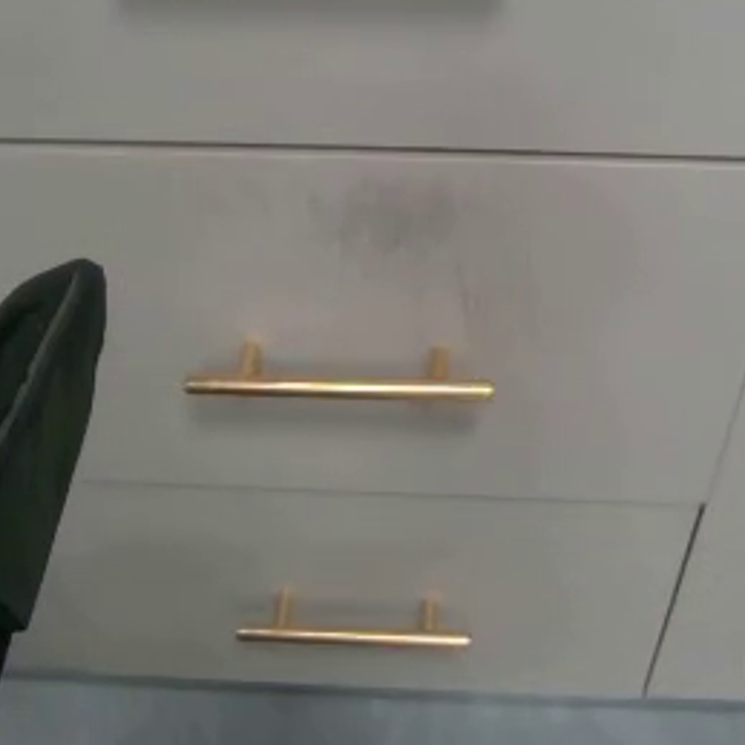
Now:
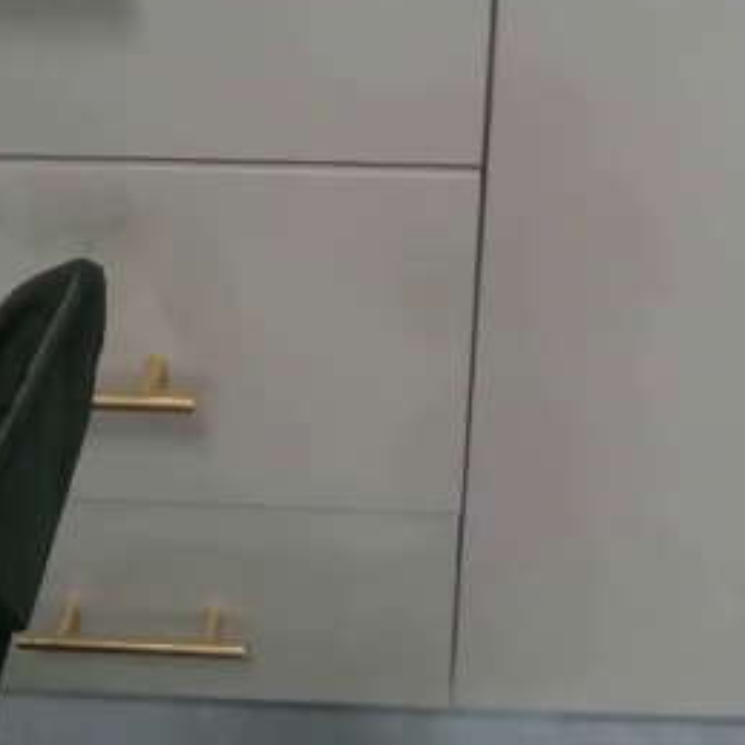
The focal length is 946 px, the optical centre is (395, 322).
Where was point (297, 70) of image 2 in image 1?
[650, 63]
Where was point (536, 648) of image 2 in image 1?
[738, 640]
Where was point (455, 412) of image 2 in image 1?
[721, 404]
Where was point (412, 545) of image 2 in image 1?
[643, 536]
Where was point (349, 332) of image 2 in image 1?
[636, 324]
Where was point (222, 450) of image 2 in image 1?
[477, 442]
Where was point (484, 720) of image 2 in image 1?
[651, 713]
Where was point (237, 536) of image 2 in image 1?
[469, 528]
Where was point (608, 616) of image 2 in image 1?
out of view
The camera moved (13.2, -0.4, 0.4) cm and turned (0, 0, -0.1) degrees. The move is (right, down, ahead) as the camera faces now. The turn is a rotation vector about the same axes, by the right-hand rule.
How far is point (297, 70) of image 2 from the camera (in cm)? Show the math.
Same point in image 1: (650, 63)
Lens distortion: small
With the camera's turn undone = (650, 63) rotated by (0, 0, 0.1) degrees = (650, 63)
Shift in x = 650 - 297 = 353 px
Pixels from centre = 650 - 395 = 255 px
Depth = (focal length * move right - pixels from centre * move ahead) / shift = (946 * 13.2 - 255 * 0.4) / 353 = (12487.2 - 102) / 353 = 12385.2 / 353 = 35.1 cm
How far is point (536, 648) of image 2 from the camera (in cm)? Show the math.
Same point in image 1: (738, 640)
Lens distortion: small
With the camera's turn undone = (738, 640) rotated by (0, 0, 0.1) degrees = (737, 641)
Shift in x = 737 - 536 = 201 px
Pixels from centre = 737 - 395 = 342 px
Depth = (focal length * move right - pixels from centre * move ahead) / shift = (946 * 13.2 - 342 * 0.4) / 201 = (12487.2 - 136.8) / 201 = 12350.4 / 201 = 61.4 cm
